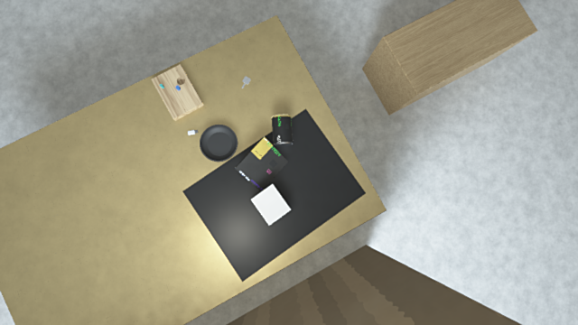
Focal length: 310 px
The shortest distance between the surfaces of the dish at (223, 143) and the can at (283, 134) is 13.2 cm.
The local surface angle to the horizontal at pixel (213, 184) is 0°.
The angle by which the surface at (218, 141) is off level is 0°.
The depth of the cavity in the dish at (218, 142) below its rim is 2.2 cm.
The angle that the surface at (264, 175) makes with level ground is 30°.
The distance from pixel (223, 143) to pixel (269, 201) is 29.4 cm.
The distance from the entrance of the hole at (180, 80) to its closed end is 1.9 cm.
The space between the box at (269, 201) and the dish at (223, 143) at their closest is 17.3 cm.
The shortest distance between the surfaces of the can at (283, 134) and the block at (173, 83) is 26.7 cm.
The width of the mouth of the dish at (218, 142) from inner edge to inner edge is 13.3 cm.
